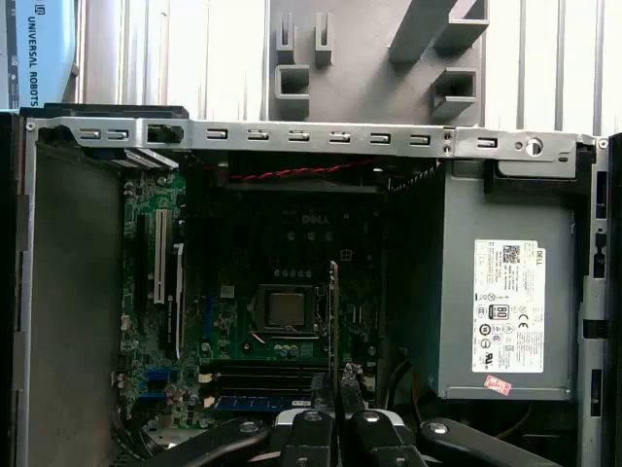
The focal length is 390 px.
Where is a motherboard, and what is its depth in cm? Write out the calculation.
Location: (227, 331)
Opposite edges: (123, 298), (379, 312)
Span in pixels = sqrt((379 - 123)**2 + (312 - 298)**2) = 256 px
Physical span ~ 24.3 cm
Depth = focal length * physical span / span in pixels = 390 * 24.3 / 256 = 37.0 cm
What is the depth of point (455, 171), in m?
0.228
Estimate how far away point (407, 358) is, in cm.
28.6
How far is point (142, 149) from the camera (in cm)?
21.2
